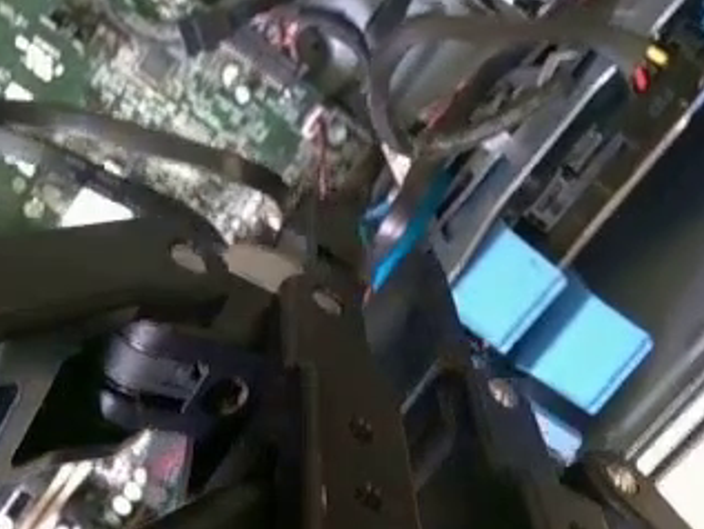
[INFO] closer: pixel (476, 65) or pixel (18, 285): Pixel (18, 285)
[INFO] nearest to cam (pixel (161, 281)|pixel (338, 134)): Pixel (161, 281)
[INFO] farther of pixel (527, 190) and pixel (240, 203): Pixel (240, 203)
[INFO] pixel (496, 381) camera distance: 12.3 centimeters
